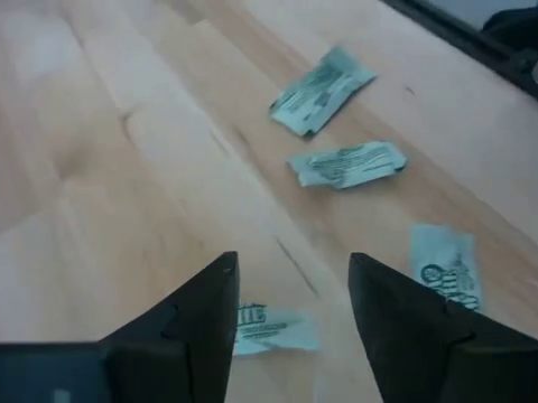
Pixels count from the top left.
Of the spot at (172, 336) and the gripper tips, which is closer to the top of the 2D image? the gripper tips
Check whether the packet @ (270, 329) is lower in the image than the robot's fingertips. yes
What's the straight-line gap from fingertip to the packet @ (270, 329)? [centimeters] 4.3 cm
